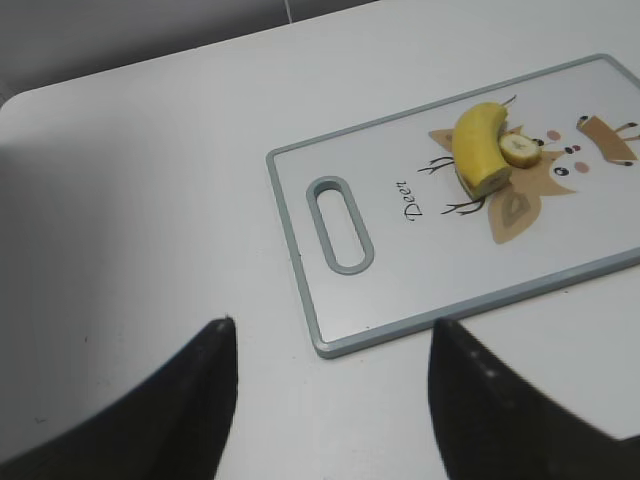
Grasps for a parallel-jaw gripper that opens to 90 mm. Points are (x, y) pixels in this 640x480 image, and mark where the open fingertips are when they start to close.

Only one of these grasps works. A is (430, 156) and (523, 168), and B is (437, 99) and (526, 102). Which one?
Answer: A

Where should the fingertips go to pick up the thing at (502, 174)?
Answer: [[438, 154], [508, 154]]

